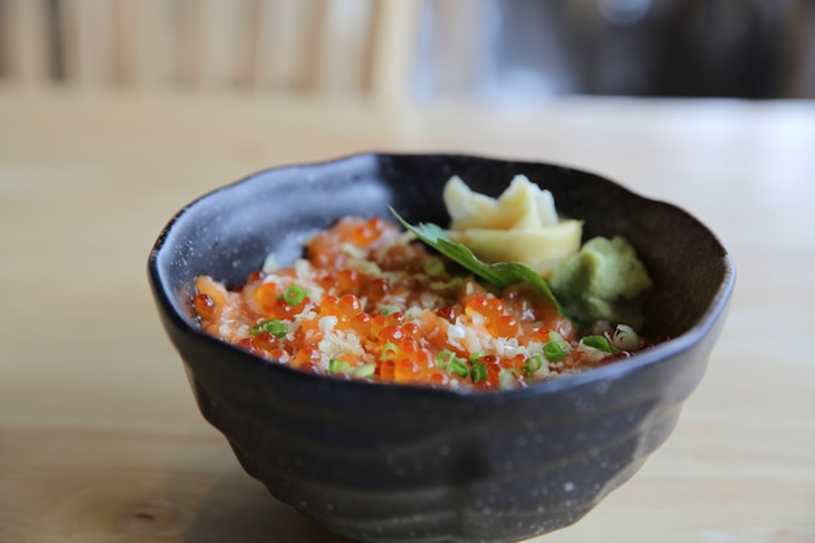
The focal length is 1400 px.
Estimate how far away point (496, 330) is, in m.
0.388
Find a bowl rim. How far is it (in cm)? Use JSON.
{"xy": [470, 396], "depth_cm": 31.4}
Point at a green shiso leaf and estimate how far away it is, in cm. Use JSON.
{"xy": [478, 266], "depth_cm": 41.1}
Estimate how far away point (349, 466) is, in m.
0.330
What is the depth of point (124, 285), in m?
0.517
